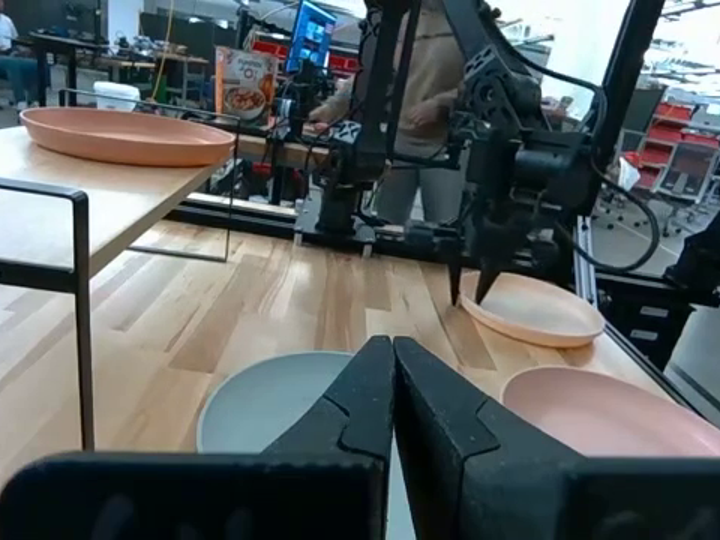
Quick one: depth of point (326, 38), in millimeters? Around 3353 mm.
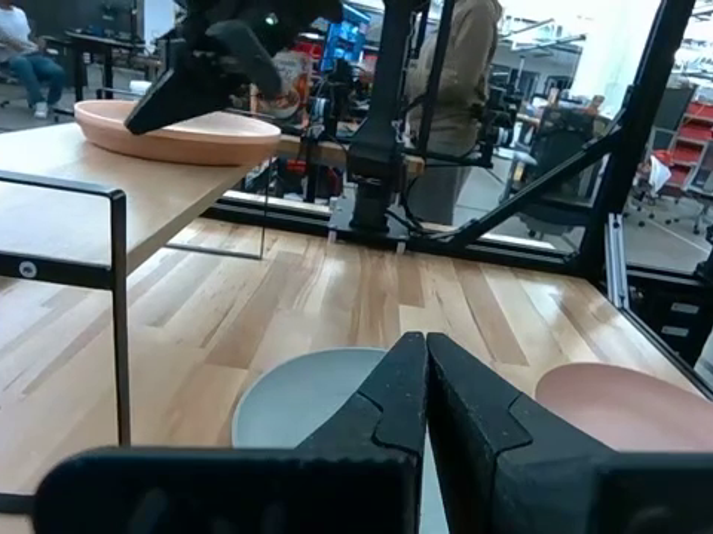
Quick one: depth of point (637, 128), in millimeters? Around 728 mm.
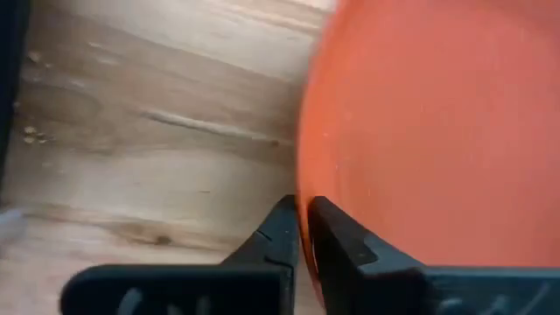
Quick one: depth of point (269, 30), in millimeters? Around 115 mm.
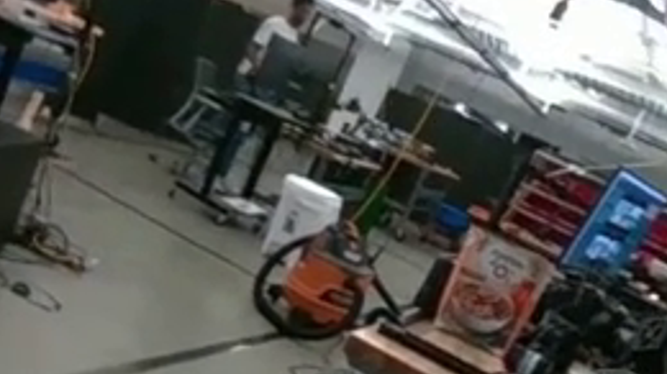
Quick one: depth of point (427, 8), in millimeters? Around 5487 mm.
